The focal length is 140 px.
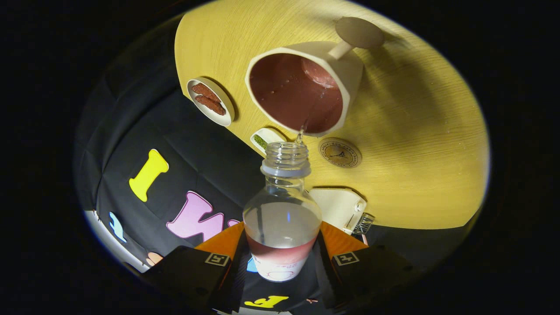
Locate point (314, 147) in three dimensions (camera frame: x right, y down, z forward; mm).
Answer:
(70, -41, 317)

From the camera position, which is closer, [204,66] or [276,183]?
[276,183]

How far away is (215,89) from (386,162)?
40.9 cm

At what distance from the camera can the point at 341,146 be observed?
256mm

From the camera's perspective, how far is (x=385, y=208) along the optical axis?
1.313 feet

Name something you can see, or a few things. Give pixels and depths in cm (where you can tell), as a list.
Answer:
- coaster [340,152]: 27.4 cm
- cup [302,89]: 14.0 cm
- round wooden table [416,144]
- bottle [281,218]: 8.9 cm

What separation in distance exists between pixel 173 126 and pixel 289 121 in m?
0.727

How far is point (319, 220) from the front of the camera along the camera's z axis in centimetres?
10.0

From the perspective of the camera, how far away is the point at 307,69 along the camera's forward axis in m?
0.135

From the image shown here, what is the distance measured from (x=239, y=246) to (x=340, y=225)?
30.0cm

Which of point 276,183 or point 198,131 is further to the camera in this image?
point 198,131

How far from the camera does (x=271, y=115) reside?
0.427 feet

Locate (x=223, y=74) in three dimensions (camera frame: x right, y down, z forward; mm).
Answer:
(-131, -222, 233)

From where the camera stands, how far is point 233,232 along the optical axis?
11.0 cm

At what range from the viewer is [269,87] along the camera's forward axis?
0.119m

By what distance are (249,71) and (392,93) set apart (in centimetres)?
16.0

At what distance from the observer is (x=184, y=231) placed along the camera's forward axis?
0.491m
